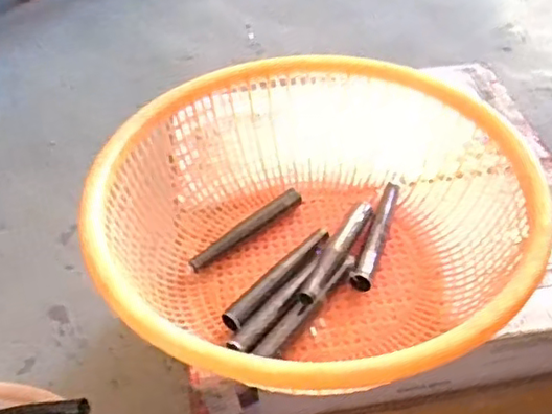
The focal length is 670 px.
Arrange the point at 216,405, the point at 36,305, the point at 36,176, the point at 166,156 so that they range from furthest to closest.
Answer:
the point at 36,176
the point at 36,305
the point at 166,156
the point at 216,405

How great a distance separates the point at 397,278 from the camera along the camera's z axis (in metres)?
0.671

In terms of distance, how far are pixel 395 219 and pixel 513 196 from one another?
0.145m

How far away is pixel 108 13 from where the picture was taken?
5.040ft

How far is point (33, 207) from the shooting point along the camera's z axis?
1.165m

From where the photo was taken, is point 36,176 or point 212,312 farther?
point 36,176

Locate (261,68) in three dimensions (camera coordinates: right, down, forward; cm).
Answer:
(-1.6, -15.3, 74.1)

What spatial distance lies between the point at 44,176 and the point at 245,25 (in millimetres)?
587

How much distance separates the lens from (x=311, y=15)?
1.508 meters

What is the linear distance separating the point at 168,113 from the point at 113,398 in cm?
43.8

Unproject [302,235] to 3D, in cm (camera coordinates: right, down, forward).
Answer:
(2.8, 3.1, 71.2)

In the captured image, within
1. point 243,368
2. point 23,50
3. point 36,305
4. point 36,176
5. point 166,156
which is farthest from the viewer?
point 23,50

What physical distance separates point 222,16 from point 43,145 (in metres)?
0.541

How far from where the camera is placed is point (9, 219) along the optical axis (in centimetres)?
115.8

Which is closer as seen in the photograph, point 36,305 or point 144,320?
point 144,320

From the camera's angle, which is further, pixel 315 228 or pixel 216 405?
pixel 315 228

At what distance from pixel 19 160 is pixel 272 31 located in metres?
0.601

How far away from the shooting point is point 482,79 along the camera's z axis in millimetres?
892

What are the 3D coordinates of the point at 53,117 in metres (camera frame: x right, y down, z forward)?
(-0.432, -0.174, 1.309)

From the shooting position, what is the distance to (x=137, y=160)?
674 millimetres

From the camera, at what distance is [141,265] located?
64.8 cm

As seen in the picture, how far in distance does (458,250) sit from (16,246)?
753mm

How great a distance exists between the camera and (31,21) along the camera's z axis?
4.994 feet
